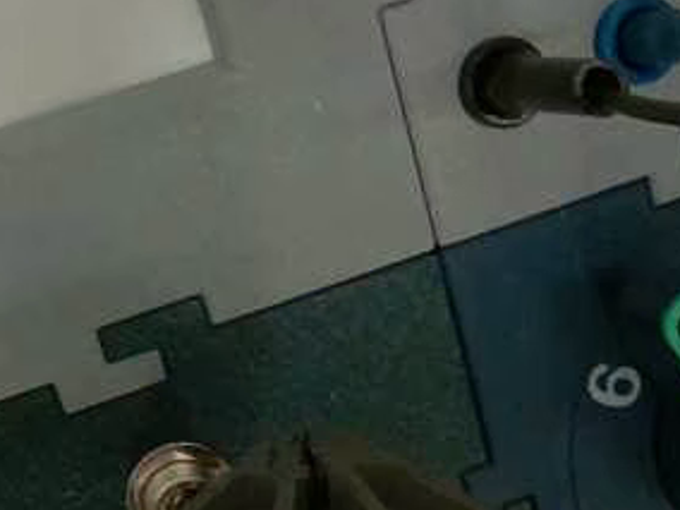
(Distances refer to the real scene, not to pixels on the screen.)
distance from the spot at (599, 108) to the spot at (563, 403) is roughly 5.9 cm
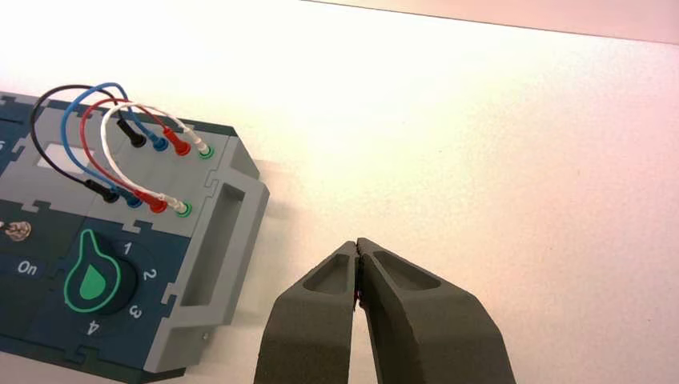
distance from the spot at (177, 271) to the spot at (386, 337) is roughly 21.4 cm
